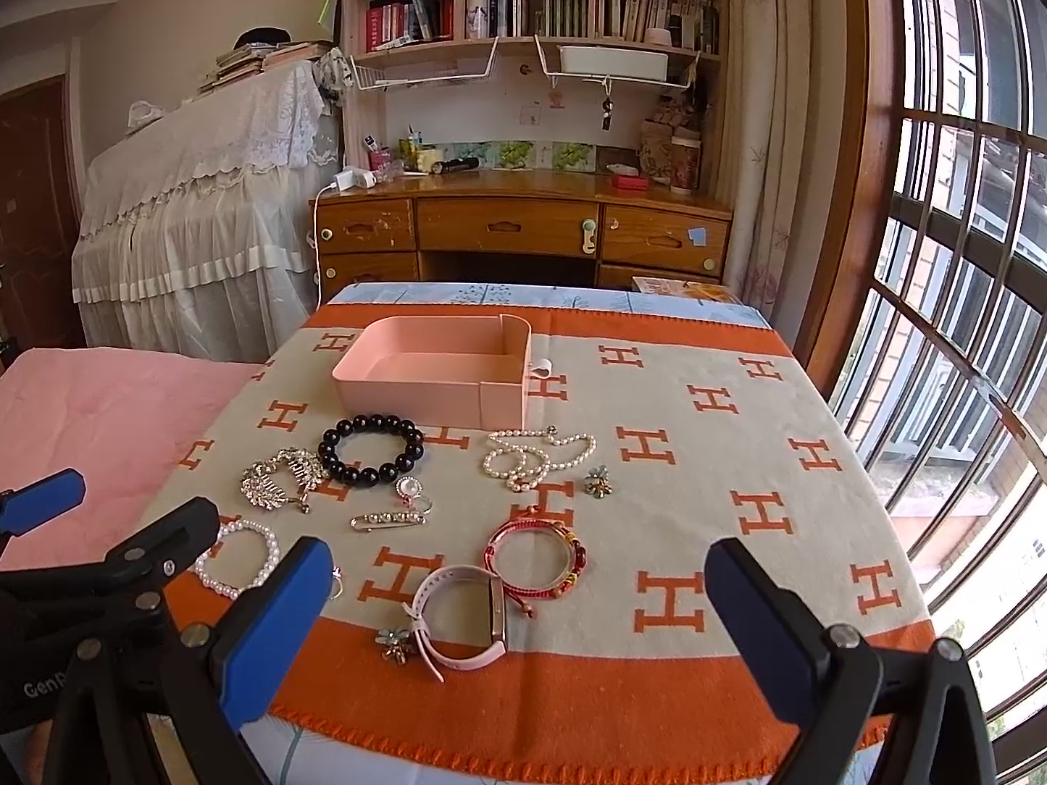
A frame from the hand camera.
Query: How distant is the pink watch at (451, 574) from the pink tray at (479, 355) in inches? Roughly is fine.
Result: 11
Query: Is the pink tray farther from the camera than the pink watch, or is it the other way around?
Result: pink tray
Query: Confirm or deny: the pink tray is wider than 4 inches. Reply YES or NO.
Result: YES.
